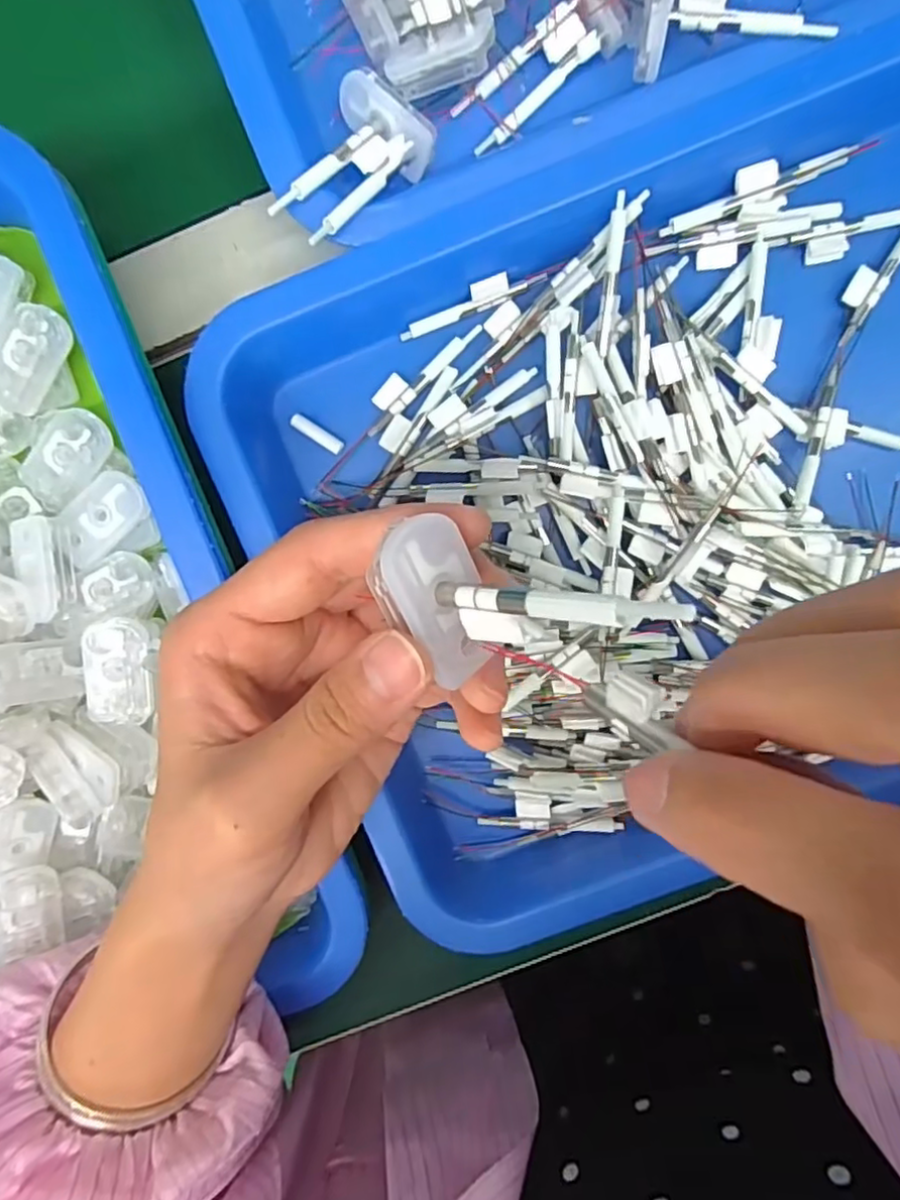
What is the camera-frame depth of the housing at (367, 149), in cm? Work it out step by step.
Edge pixels: (398, 95), (312, 244)
Physical size across the line of sight: about 5.9 cm
Apparent size = sqrt((398 - 312)^2 + (244 - 95)^2) = 172 px
Focal length: about 640 px
Depth = focal length * physical size / apparent size = 640 * 5.9 / 172 = 22.0 cm
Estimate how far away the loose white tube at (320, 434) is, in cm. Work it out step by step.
Edge pixels: (291, 417), (342, 451)
Physical size across the line of sight: about 2.4 cm
Apparent size = sqrt((342 - 291)^2 + (451 - 417)^2) = 61 px
Depth = focal length * physical size / apparent size = 640 * 2.4 / 61 = 25.2 cm
